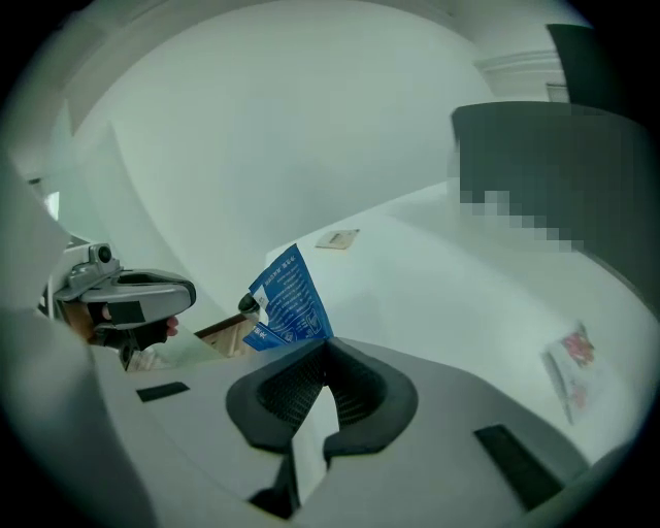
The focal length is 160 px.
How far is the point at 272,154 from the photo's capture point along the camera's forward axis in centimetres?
85.9

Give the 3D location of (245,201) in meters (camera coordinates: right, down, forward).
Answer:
(-0.552, -0.396, 0.940)

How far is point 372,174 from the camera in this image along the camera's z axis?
3.608 feet

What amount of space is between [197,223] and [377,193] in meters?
1.387

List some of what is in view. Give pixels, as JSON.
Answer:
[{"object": "forward-pointing blue wrapper", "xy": [290, 298]}]

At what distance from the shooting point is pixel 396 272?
241mm

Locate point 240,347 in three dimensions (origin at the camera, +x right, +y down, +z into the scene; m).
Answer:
(-0.748, 0.743, 1.132)

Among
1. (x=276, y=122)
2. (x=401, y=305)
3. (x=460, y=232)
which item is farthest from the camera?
(x=276, y=122)

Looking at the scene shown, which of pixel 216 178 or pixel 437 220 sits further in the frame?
pixel 216 178

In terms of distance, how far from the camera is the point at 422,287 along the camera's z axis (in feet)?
0.660

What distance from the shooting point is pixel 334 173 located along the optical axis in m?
1.027

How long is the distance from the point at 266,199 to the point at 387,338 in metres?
1.073

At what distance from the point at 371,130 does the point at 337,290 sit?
4.158 ft

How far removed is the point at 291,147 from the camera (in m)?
0.874

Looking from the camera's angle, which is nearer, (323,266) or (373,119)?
(323,266)

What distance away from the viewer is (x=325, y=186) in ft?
3.437

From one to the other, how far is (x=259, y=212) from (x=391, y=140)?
1154 millimetres

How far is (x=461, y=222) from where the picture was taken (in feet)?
0.923
